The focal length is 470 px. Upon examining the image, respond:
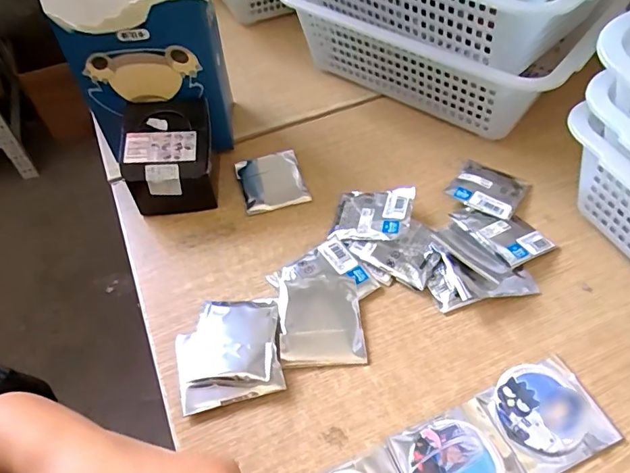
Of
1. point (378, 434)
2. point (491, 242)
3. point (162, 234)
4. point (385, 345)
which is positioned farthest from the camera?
point (162, 234)

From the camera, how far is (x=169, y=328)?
0.402 meters

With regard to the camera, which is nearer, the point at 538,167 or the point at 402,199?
the point at 402,199

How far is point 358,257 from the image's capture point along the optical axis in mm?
432

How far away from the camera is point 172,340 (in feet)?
1.289

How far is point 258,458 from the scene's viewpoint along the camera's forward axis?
33.4 cm

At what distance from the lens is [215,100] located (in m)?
0.490

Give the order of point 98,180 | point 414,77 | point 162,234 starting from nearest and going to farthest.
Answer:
point 162,234 → point 414,77 → point 98,180

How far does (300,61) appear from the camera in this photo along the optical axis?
66.4 centimetres

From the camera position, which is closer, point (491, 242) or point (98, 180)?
point (491, 242)

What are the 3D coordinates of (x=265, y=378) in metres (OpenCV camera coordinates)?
(-0.037, 0.108, 0.354)

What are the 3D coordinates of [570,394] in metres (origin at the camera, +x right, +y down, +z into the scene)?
(0.192, 0.119, 0.350)

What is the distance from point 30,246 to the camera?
4.995ft

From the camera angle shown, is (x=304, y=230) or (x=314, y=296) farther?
(x=304, y=230)

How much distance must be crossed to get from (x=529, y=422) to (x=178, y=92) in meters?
0.427

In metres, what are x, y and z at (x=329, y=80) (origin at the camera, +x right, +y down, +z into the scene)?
(0.019, -0.209, 0.623)

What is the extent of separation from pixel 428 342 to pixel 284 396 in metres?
0.125

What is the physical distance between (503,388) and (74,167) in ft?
4.854

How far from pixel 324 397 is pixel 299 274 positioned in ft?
0.366

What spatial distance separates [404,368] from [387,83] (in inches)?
14.06

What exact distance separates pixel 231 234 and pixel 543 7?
341 millimetres

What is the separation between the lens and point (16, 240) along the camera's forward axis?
153.8 centimetres

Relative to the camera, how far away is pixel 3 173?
1.602 metres
